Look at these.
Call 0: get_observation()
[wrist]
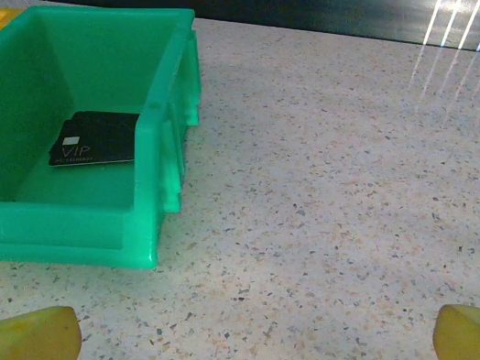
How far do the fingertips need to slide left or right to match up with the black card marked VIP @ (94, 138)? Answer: 11.5 cm to the left
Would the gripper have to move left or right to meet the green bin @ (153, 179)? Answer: left
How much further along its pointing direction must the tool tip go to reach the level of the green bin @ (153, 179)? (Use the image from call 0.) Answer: 7.9 cm
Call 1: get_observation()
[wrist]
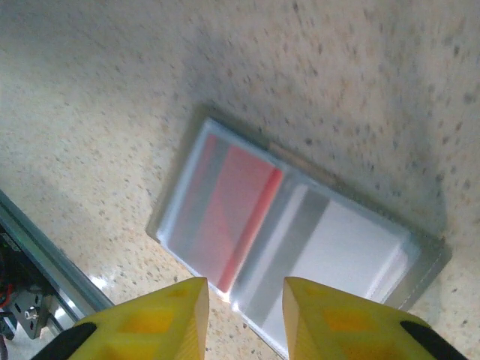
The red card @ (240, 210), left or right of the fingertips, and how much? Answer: 0.2 cm to the left
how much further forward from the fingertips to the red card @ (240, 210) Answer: 7.8 cm
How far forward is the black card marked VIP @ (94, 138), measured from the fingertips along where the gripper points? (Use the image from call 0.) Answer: 18.1 cm
